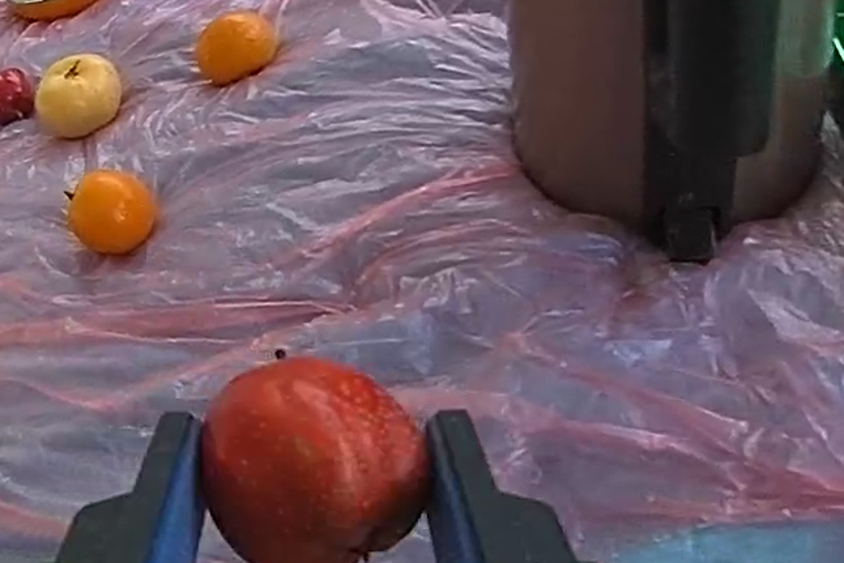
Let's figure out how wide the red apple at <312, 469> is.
My estimate is 3.3 cm.
